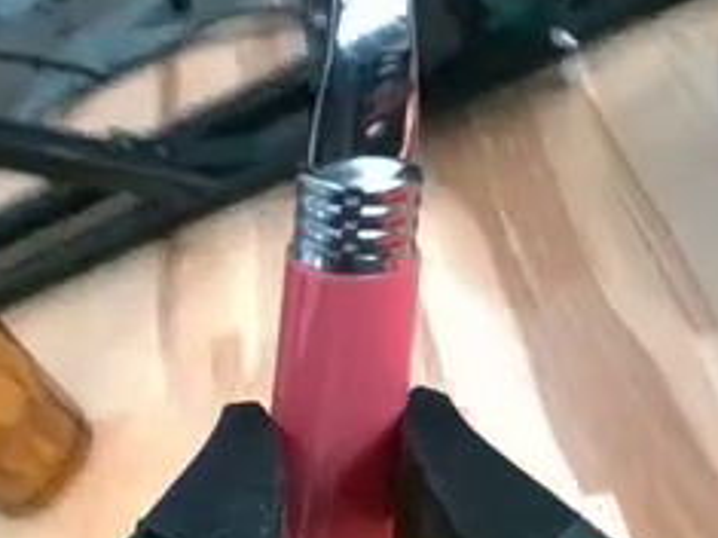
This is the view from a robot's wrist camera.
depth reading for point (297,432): 9.4 cm.
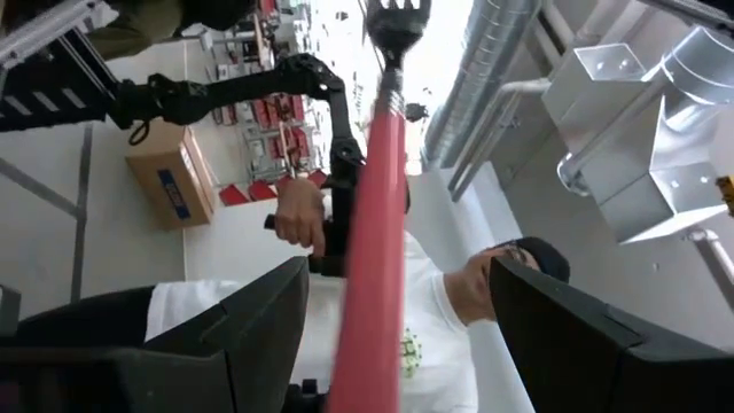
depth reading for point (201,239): 345.4 cm.
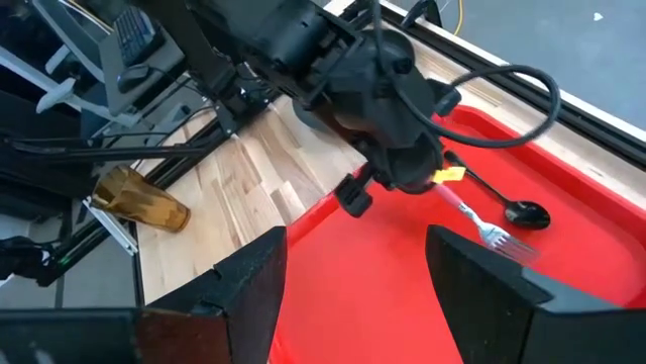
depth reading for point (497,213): 42.5 cm.
